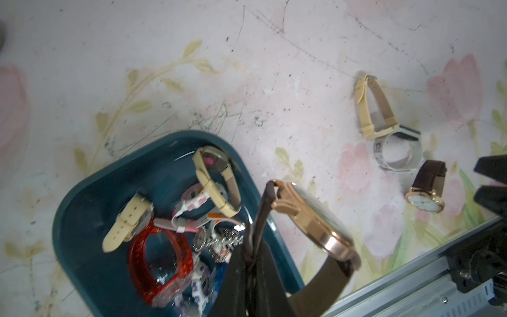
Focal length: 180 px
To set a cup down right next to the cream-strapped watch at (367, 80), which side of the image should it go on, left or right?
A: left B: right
B
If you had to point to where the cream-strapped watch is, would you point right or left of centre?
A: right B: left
A
